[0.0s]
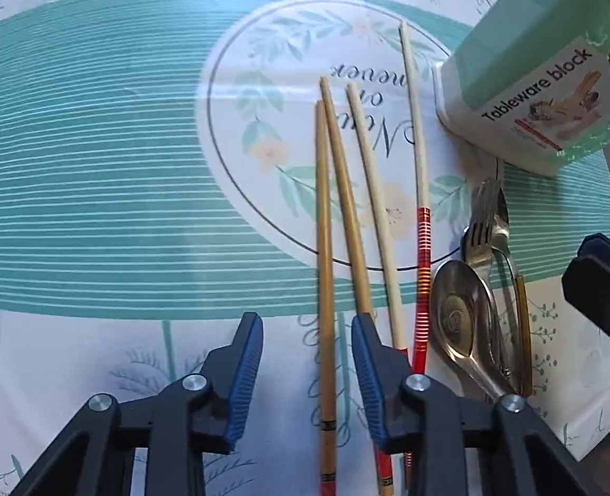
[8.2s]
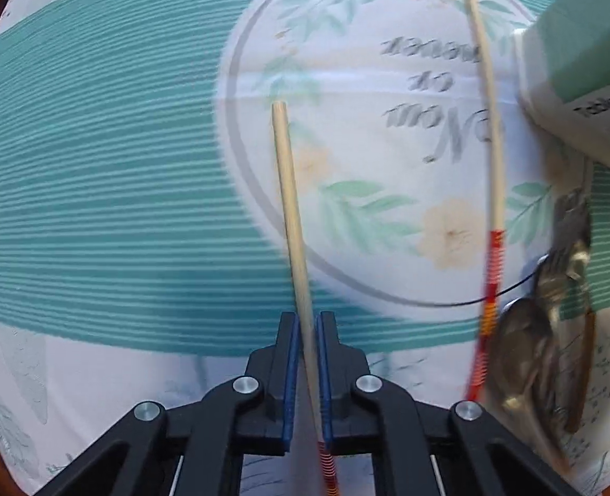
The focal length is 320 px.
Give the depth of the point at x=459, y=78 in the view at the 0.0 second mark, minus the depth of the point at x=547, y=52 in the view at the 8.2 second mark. 81 mm
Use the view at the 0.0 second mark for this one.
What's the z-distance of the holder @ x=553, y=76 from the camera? 107 mm
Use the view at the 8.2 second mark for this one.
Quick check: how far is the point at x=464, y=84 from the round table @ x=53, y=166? 206 mm
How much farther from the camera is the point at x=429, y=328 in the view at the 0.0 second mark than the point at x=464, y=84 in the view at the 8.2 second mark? 42 mm
